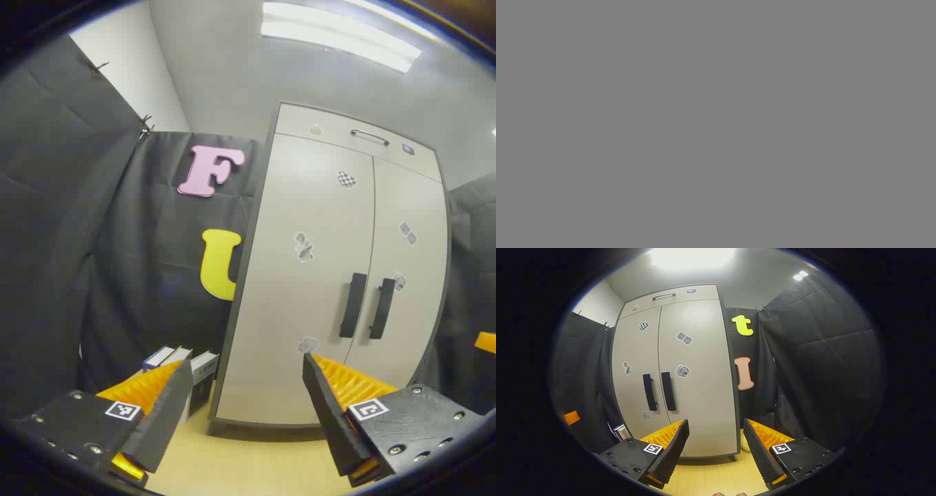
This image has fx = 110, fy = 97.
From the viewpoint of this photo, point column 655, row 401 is 34.9 cm away.
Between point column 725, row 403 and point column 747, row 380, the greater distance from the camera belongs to point column 747, row 380.
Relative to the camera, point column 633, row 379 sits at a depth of 33.7 cm.
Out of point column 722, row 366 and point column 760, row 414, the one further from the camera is point column 760, row 414.
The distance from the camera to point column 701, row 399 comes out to 36.3 cm.
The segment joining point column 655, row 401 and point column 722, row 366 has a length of 28.2 cm.
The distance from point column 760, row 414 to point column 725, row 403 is 72.4 cm.
